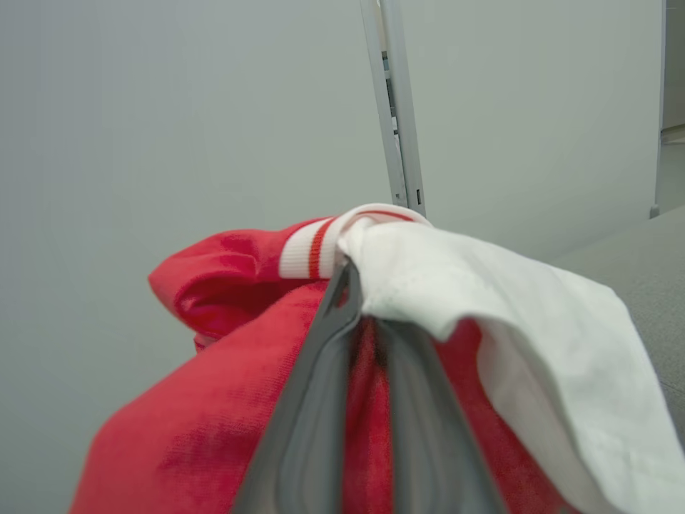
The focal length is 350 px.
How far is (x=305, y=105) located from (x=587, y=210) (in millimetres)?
887

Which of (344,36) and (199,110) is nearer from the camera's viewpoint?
(199,110)

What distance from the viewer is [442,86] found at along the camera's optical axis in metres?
0.739

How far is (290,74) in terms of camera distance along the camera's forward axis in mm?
623

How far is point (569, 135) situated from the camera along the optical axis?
0.909 metres

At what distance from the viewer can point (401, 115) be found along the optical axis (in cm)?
72.5

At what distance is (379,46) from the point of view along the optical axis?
67.5 cm

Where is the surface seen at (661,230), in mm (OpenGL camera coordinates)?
(611, 51, -629)

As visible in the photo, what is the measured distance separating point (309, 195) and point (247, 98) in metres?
0.201

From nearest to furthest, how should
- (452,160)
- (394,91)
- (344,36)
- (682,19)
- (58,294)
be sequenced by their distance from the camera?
(58,294)
(344,36)
(394,91)
(452,160)
(682,19)

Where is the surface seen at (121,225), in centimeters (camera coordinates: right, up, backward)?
(-36.0, 5.1, -57.7)

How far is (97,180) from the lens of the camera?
1.804ft

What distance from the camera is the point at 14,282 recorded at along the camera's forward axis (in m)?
0.538

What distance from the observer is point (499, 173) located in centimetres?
84.8

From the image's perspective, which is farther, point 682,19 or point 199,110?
point 682,19

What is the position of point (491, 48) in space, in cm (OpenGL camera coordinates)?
(34.2, 47.6, -76.3)

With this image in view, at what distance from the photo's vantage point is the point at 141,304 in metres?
0.615

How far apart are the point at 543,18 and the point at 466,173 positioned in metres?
0.430

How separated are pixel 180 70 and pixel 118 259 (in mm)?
325

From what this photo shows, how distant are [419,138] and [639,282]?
478 millimetres

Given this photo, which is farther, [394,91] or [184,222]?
[394,91]

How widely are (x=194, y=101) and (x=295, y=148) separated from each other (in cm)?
18.4

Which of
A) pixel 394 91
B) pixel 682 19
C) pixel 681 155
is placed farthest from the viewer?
pixel 682 19
